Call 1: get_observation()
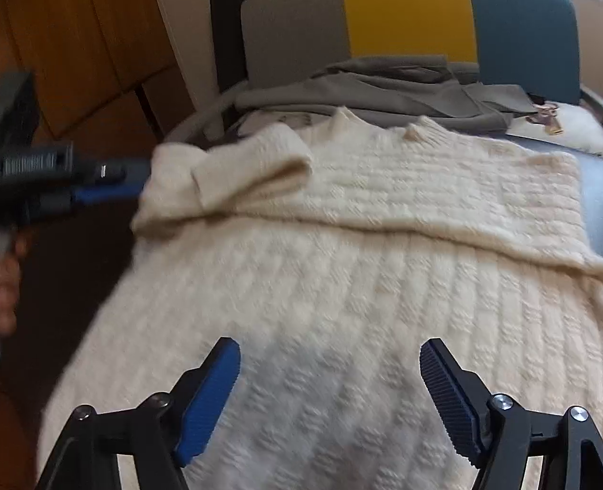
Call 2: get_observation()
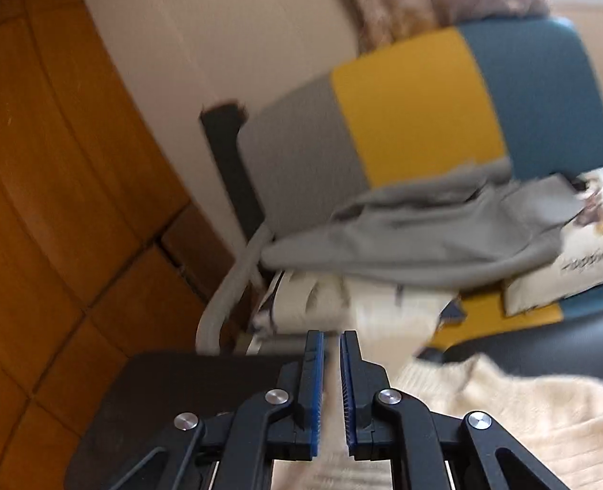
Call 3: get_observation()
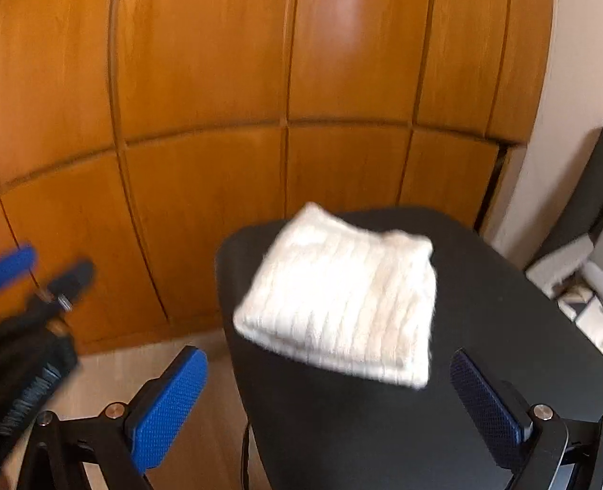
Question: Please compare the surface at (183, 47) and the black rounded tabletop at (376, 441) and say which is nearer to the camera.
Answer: The black rounded tabletop at (376, 441).

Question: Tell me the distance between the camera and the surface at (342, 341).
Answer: 320 mm.

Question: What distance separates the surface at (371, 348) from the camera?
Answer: 311 mm.

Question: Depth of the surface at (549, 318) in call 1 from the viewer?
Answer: 117 mm.

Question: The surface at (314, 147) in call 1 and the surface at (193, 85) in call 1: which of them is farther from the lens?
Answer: The surface at (193, 85) in call 1.

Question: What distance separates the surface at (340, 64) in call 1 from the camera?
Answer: 687 mm.

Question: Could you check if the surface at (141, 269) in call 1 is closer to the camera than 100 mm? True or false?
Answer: False.

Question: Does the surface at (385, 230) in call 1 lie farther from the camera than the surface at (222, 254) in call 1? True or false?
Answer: False.

